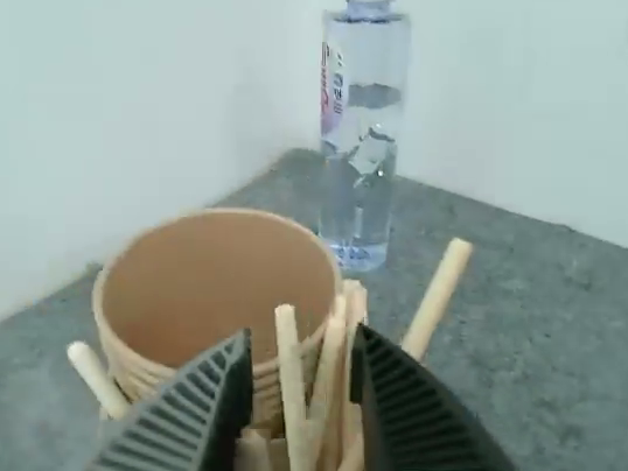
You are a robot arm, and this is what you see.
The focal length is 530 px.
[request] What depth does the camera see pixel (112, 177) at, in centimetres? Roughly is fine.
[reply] 49 cm
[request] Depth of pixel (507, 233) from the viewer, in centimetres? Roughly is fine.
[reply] 53 cm
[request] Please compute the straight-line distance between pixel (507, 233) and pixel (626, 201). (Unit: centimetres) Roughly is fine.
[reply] 12 cm
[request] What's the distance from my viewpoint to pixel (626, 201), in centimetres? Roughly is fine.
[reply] 53 cm
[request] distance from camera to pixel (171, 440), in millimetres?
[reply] 89 mm
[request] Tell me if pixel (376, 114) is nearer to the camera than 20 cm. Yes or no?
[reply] no
